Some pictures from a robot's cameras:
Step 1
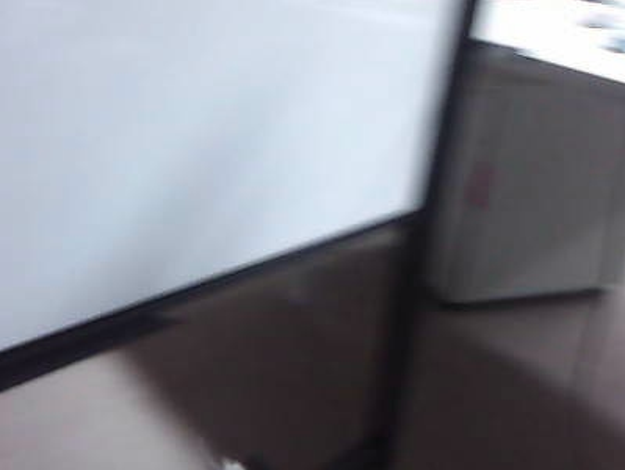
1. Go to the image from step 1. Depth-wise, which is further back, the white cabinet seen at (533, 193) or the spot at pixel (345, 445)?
white cabinet seen at (533, 193)
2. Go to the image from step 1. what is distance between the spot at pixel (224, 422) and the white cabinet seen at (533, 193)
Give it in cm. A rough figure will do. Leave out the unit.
87
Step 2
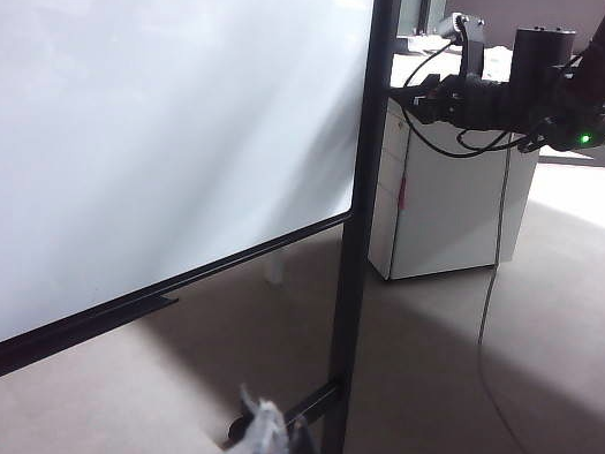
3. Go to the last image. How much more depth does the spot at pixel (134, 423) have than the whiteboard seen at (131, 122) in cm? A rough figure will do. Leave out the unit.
82
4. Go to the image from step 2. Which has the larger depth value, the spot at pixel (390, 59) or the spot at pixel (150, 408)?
spot at pixel (150, 408)
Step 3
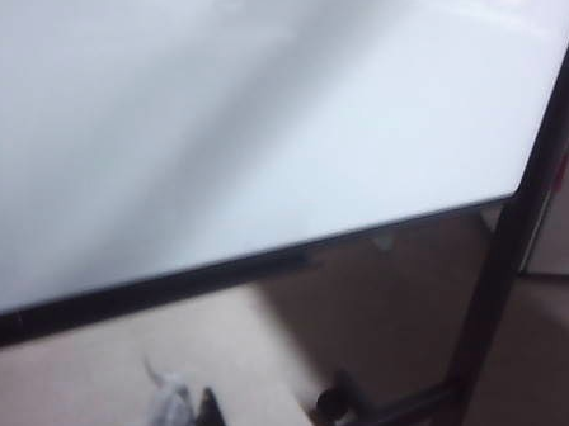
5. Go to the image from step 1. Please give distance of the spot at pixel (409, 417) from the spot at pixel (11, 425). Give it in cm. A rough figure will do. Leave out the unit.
79
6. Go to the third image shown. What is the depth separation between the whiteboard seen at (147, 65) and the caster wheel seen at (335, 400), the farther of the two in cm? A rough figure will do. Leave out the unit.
86
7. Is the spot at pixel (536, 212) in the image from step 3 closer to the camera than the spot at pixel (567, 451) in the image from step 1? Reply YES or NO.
YES.
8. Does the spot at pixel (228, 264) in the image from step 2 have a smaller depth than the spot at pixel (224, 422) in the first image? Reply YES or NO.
YES.
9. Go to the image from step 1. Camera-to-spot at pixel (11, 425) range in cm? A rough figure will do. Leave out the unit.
142
